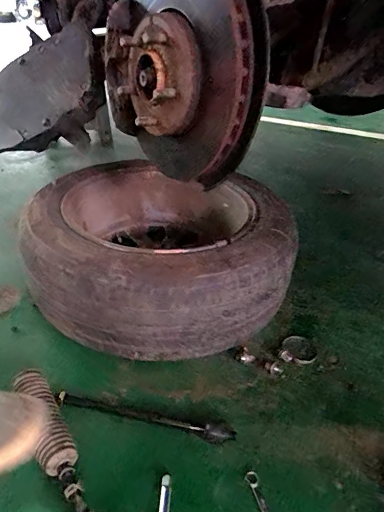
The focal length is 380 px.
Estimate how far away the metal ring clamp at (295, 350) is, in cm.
75.2
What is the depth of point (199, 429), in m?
0.616
